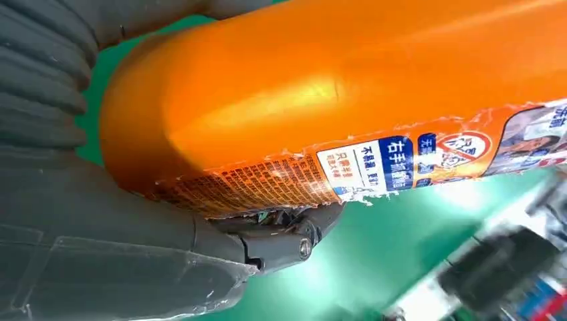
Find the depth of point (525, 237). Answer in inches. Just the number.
28

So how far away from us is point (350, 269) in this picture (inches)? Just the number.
18

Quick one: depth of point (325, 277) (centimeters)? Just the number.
43

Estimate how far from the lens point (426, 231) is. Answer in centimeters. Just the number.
49

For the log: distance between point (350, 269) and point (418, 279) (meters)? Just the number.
0.26

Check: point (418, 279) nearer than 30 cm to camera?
no

